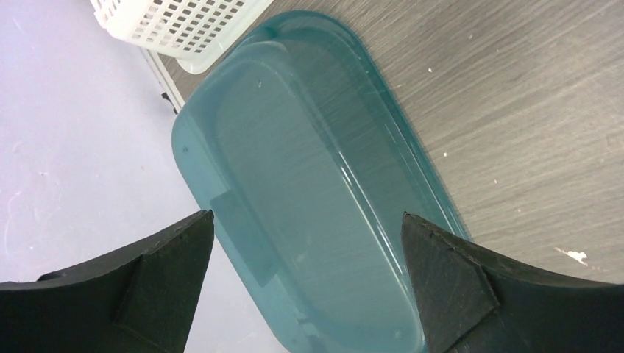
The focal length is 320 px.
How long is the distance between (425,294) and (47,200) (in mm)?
416

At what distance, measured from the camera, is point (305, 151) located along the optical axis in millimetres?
257

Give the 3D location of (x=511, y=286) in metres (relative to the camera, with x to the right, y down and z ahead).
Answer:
(0.043, 0.023, 0.067)

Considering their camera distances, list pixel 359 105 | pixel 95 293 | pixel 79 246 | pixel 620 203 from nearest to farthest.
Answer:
pixel 95 293, pixel 620 203, pixel 359 105, pixel 79 246

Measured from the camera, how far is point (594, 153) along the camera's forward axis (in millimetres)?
223

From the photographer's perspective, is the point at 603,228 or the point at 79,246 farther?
the point at 79,246

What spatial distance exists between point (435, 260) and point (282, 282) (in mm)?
251

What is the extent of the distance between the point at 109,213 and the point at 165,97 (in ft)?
0.659

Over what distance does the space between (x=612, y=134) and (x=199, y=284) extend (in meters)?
0.274

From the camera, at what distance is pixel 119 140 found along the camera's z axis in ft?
1.429

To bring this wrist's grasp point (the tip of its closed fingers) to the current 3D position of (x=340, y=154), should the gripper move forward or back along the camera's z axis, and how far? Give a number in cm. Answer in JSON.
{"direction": "forward", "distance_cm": 9.2}

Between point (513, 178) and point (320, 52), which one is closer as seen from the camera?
point (513, 178)

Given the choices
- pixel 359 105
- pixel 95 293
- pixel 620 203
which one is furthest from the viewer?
pixel 359 105

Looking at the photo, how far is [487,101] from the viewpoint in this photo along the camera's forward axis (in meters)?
0.247

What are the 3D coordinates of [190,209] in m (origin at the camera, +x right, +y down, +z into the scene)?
(-0.179, 0.047, 0.468)

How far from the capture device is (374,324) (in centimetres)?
28.7

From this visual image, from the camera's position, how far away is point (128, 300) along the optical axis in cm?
8.0

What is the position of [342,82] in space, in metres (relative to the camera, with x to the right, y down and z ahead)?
(0.030, -0.092, 0.305)

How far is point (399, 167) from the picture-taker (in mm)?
303

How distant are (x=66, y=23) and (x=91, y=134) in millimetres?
167

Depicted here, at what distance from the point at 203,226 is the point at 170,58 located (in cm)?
36.9

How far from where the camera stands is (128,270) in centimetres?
8.0

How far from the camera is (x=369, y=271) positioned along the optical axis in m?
0.268

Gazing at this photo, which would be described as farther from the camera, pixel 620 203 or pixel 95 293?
pixel 620 203

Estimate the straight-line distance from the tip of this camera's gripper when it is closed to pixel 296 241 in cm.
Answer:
15.8

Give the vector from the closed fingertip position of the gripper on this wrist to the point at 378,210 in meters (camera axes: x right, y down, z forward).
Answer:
(0.055, 0.007, 0.100)

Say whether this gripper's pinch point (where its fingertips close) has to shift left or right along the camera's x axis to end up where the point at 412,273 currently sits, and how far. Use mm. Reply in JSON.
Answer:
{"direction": "right", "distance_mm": 44}
